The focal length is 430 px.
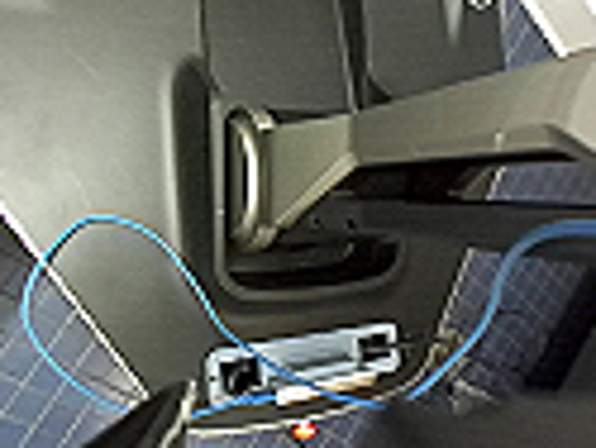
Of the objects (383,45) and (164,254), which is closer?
(164,254)

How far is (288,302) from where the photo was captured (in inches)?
17.04

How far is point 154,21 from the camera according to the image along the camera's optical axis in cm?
38.7

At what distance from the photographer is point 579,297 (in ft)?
4.21

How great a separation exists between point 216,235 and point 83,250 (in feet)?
0.37

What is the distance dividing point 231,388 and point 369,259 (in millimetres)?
211

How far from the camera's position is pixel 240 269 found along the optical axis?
0.45 m

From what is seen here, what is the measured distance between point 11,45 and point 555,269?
1311 millimetres

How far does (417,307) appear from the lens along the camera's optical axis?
51.7cm

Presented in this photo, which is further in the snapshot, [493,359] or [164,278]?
[493,359]

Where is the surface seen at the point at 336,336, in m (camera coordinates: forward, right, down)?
(0.458, 0.039, 0.120)

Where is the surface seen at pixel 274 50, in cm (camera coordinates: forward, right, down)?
(48.0, -2.8, -19.4)

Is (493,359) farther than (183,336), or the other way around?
(493,359)

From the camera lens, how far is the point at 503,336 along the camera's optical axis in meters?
1.14

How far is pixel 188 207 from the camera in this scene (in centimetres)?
38.3

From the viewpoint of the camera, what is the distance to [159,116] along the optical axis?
0.38 metres

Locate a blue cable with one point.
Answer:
(107, 221)

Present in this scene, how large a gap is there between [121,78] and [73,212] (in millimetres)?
127
